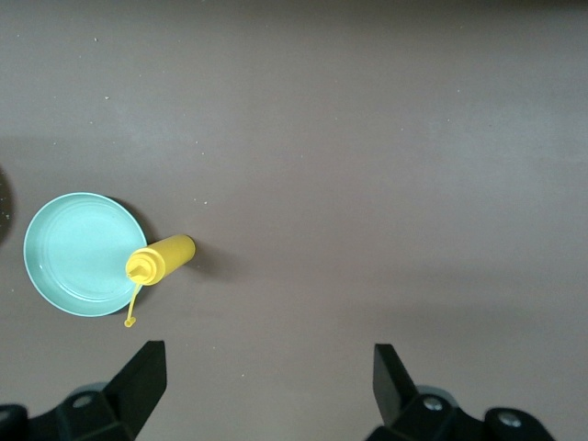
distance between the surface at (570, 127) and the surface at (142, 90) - 661 millimeters
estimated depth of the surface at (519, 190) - 552 millimeters
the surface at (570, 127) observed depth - 540 millimeters
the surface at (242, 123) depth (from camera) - 551 millimeters
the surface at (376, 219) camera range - 562 millimeters
